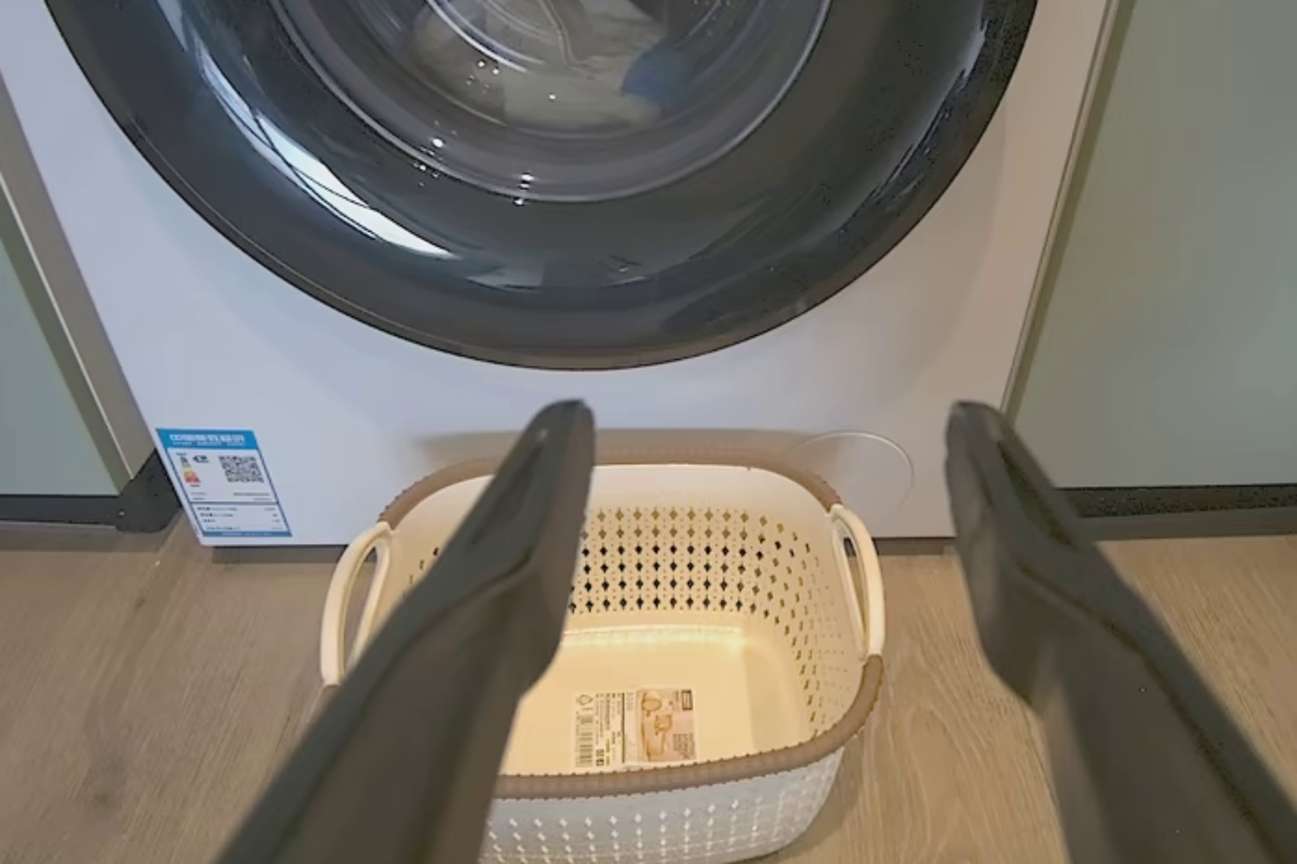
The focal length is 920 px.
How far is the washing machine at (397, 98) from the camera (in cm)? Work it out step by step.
True span ≈ 59.9 cm
Opposite edges: (10, 98), (1084, 98)
Span in pixels = 1084 - 10 = 1074 px
Depth = focal length * true span / span in pixels = 920 * 59.9 / 1074 = 51.3 cm
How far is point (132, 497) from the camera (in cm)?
69.1
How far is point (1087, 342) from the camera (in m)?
0.63
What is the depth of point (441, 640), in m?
0.07
